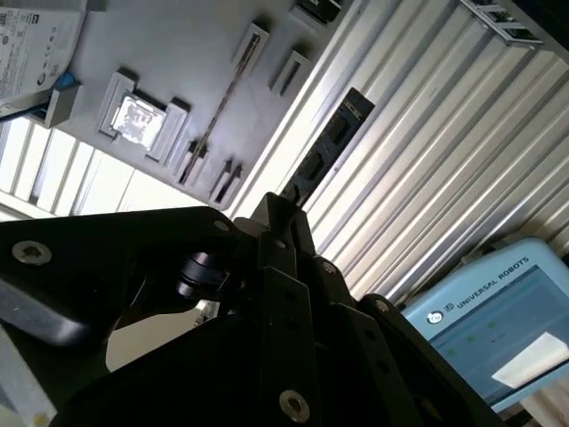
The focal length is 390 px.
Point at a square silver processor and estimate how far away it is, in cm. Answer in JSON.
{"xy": [137, 120], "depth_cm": 32.0}
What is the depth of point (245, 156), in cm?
34.9
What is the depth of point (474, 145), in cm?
35.2
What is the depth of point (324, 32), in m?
0.299
